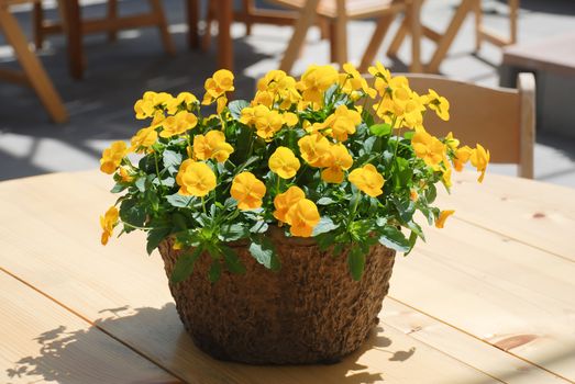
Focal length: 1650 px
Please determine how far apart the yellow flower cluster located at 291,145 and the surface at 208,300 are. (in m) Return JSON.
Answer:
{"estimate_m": 0.18}
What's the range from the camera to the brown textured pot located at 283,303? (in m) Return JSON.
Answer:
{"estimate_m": 1.71}
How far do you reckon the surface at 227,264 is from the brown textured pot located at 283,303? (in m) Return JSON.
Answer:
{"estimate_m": 0.08}
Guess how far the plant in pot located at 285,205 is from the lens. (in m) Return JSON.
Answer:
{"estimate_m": 1.60}
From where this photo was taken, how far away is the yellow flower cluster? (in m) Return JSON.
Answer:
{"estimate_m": 1.71}
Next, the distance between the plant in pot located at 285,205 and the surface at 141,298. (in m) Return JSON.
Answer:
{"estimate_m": 0.36}
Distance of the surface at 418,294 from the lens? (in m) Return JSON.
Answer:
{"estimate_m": 1.92}
